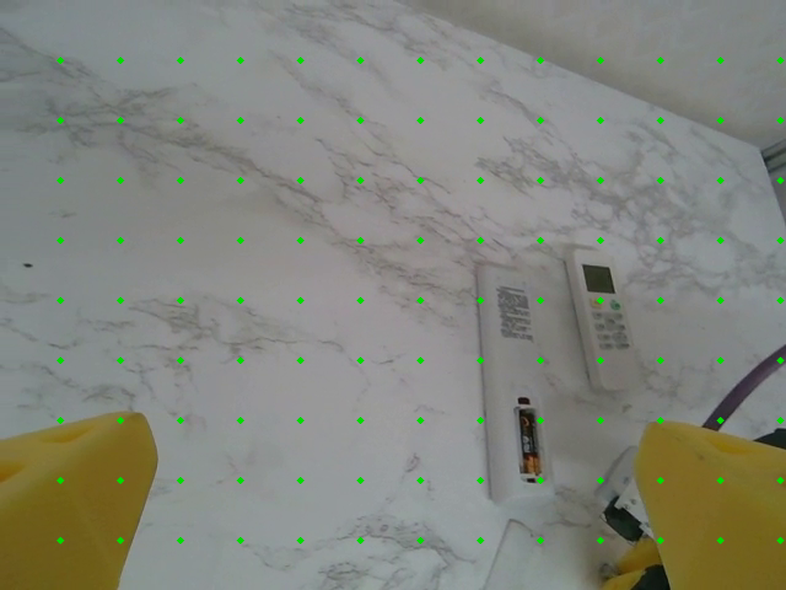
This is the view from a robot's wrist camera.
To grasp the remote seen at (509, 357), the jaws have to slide right.
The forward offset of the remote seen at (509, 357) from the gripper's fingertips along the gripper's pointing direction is 0.229 m.
